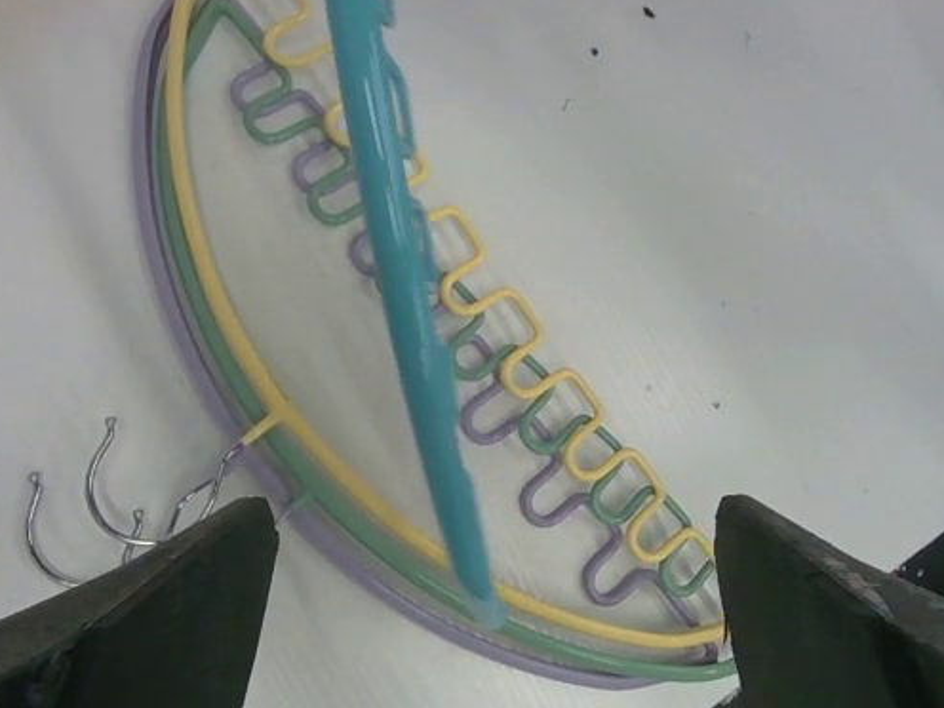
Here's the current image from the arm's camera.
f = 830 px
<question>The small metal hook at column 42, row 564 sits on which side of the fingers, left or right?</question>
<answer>Left.</answer>
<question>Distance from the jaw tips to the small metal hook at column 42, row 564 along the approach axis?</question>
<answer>0.074 meters.</answer>
